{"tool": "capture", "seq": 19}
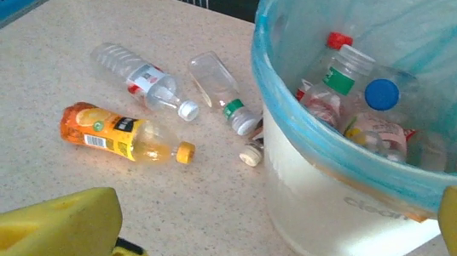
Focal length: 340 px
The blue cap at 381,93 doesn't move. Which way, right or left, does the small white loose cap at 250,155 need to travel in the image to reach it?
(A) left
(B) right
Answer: B
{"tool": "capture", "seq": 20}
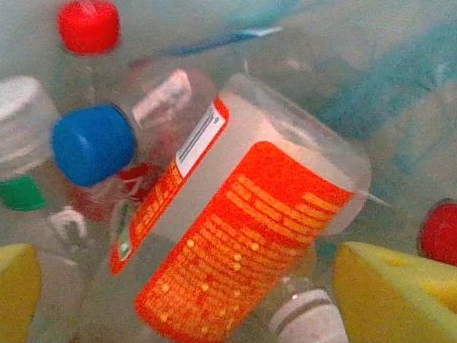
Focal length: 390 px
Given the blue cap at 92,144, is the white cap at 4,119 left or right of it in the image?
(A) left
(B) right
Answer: A
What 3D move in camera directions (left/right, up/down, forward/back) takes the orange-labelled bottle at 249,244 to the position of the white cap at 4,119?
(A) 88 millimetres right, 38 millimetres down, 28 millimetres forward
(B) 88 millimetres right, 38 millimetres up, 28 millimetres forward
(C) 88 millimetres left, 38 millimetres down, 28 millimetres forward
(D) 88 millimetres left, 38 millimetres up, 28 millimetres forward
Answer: D
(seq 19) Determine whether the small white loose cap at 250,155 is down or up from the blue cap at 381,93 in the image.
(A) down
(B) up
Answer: A
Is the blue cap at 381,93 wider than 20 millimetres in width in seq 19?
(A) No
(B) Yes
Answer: B
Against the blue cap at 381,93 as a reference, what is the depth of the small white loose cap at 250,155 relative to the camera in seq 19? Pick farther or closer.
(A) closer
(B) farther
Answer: B
